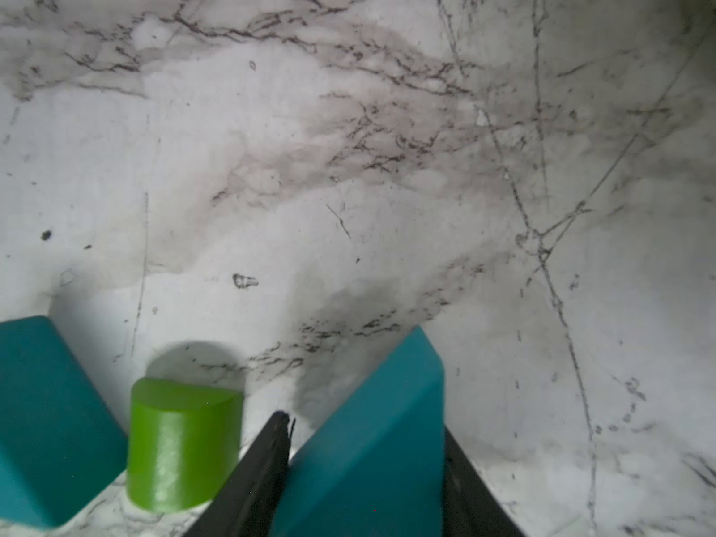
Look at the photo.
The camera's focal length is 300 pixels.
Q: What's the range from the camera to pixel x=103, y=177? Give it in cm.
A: 10.4 centimeters
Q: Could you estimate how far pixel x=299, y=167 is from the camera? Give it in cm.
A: 10.1 centimeters
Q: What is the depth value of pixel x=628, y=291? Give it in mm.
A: 98 millimeters
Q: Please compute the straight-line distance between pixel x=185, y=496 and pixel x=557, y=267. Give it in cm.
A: 13.5 centimeters
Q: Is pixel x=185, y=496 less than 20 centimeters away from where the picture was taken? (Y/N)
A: Y
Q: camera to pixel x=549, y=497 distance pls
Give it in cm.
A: 10.2 centimeters
